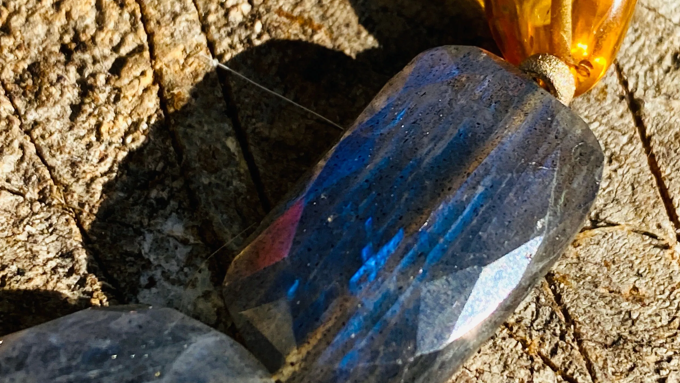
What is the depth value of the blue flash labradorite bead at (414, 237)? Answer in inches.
3 in, roughly.
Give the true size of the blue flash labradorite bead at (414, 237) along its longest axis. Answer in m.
Around 0.02 m, longest side.
